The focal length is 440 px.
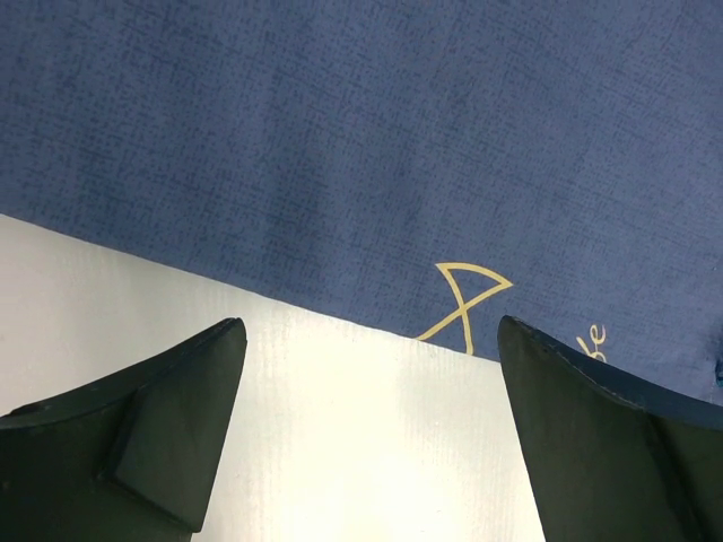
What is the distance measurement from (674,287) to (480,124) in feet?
0.593

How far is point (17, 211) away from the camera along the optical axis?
0.180 m

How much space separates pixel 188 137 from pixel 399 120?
99 mm

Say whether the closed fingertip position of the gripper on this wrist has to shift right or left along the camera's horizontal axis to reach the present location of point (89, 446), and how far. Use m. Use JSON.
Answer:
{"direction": "left", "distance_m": 0.045}

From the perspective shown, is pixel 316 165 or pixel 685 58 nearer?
pixel 316 165

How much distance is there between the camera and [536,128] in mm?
236

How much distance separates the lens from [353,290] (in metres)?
0.231

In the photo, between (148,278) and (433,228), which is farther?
(433,228)

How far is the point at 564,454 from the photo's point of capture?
9.8 centimetres

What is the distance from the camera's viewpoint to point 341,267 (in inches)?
8.87

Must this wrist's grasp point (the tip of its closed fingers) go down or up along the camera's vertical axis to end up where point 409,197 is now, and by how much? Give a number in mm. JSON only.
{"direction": "up", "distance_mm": 58}

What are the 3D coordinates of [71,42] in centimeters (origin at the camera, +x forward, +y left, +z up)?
(17.2, 11.6, 9.0)

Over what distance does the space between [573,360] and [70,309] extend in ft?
0.691

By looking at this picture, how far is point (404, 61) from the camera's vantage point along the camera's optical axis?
0.687 feet

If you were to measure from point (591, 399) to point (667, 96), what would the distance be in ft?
0.802

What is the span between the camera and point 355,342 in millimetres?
244

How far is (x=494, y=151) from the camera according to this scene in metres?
0.233

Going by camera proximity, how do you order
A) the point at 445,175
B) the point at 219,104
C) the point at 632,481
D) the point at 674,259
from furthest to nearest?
the point at 674,259 → the point at 445,175 → the point at 219,104 → the point at 632,481

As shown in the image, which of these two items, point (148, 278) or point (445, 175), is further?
point (445, 175)

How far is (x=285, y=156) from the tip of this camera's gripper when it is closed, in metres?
0.101

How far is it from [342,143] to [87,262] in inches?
5.10

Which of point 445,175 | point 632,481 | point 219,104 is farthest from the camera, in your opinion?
point 445,175

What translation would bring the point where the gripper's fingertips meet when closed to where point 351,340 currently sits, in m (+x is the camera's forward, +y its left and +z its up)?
(0.094, 0.009, -0.019)

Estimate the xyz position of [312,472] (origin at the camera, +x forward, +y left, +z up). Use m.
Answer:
(0.258, 0.032, -0.118)

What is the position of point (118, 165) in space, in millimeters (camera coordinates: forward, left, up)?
(186, 106, 45)

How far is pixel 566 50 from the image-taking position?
0.228m
